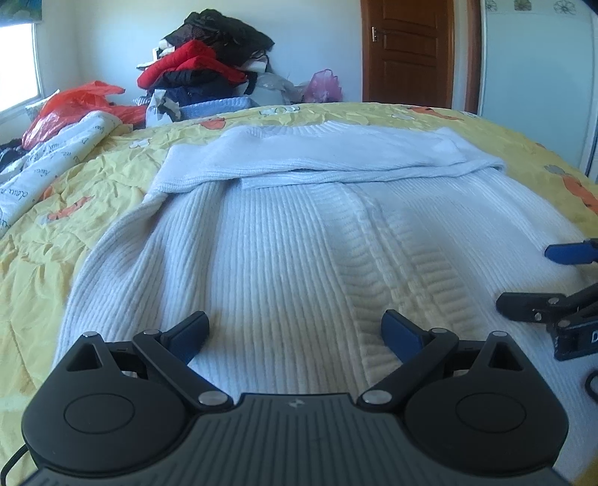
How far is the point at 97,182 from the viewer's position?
362 millimetres

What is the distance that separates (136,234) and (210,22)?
1914mm

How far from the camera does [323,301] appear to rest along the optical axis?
0.157m

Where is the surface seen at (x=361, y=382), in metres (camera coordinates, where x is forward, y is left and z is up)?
(0.117, -0.030, -0.059)

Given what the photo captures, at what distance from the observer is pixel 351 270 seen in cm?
17.5

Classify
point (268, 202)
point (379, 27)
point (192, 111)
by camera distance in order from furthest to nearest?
1. point (379, 27)
2. point (192, 111)
3. point (268, 202)

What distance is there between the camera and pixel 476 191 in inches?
10.39

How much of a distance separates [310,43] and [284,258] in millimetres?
2367

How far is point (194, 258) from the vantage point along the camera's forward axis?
18.2 centimetres

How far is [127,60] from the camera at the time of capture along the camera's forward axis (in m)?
1.703

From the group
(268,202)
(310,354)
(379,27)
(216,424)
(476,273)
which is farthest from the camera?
(379,27)

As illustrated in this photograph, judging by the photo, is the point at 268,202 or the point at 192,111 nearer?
the point at 268,202

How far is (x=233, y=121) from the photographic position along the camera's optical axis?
0.527 metres

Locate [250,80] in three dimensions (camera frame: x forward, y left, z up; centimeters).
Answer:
(163.1, 30.9, 115.9)

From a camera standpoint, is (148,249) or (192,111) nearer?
(148,249)

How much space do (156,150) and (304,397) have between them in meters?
0.484

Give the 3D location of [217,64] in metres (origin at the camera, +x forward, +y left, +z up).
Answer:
(1.388, 0.475, 1.135)

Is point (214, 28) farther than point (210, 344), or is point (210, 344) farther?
point (214, 28)

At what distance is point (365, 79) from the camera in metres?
2.005

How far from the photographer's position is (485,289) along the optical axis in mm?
156

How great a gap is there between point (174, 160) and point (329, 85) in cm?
191.7

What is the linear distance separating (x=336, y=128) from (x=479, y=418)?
1.538ft

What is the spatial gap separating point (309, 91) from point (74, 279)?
2087 mm
